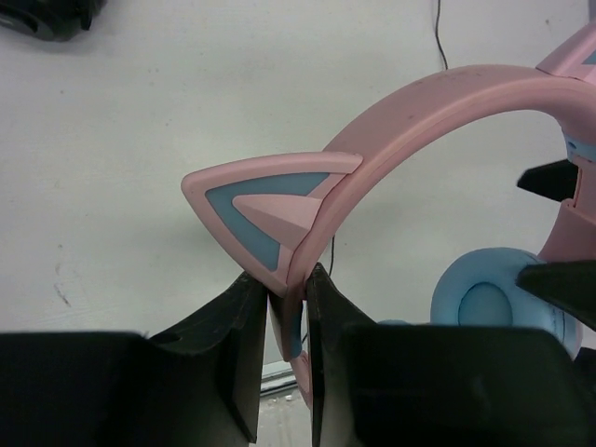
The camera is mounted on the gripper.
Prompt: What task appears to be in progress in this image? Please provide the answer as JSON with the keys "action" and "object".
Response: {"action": "gripping", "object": "pink and blue cat-ear headphones"}

Prompt: Is the camera more than 7 inches away from the spot at (47, 15)? Answer yes or no.
Response: Yes

Prompt: What is the distance between the spot at (358, 56) and the spot at (47, 15), measured point to point in inches? Use a full sentence.
Response: The real-world distance between the spot at (358, 56) and the spot at (47, 15) is approximately 13.3 inches.

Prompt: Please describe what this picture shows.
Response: A black gripper holds a pair of pink and blue headphones with cat-ear decorations above a pale surface, with a thin dark cable and a dark object in the background.

Prompt: The cat ear at (266, 210) closer than 2 inches to the lens? Answer yes or no.
Response: No

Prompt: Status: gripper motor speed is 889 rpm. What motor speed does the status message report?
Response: The reported gripper motor speed is 889 rpm.

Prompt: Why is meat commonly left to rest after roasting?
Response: Resting allows the juices to redistribute, so that less liquid is lost when the meat is carved.

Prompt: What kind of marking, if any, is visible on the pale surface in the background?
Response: The pale surface bears a few faint, dark scuff marks and specks.

